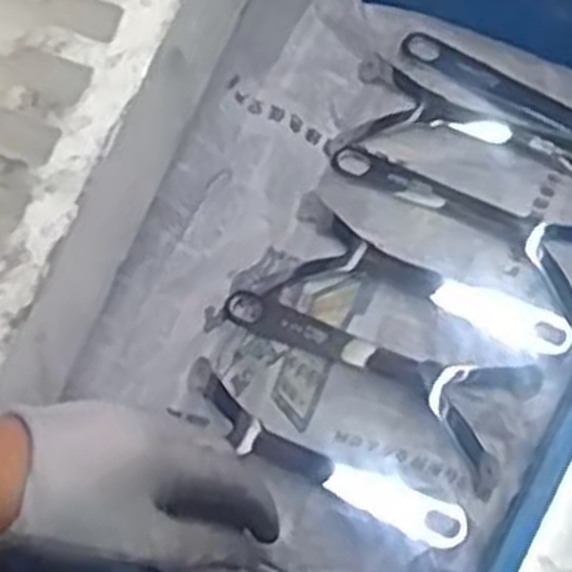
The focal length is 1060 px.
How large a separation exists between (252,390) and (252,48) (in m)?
0.252

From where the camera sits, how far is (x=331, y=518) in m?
0.681

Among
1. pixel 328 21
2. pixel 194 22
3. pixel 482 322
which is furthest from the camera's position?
pixel 328 21

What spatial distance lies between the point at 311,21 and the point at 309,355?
0.264m

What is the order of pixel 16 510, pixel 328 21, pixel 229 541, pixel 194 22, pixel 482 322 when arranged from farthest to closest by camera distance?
1. pixel 328 21
2. pixel 482 322
3. pixel 194 22
4. pixel 229 541
5. pixel 16 510

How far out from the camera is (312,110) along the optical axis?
0.809 metres

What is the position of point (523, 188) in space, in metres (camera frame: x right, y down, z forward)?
(0.168, -0.069, 0.742)

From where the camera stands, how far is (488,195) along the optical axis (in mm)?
747

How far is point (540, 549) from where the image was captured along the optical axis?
73.3 cm

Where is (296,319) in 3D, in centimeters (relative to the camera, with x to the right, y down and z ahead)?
(0.7, 2.4, 73.2)

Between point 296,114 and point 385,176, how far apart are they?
87 mm

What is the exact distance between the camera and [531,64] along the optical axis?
30.44 inches

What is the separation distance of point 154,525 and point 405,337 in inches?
12.43

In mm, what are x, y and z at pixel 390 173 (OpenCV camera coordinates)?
(76, -82, 768)

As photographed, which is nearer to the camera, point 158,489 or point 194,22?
point 158,489

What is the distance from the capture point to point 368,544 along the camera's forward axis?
67.7cm

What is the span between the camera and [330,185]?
2.554ft

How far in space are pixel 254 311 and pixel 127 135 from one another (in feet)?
0.867

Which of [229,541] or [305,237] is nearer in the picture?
[229,541]

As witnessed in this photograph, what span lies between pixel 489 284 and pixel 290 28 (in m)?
0.249

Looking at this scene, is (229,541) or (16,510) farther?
(229,541)

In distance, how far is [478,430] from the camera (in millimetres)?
699

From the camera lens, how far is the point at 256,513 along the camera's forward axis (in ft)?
1.579
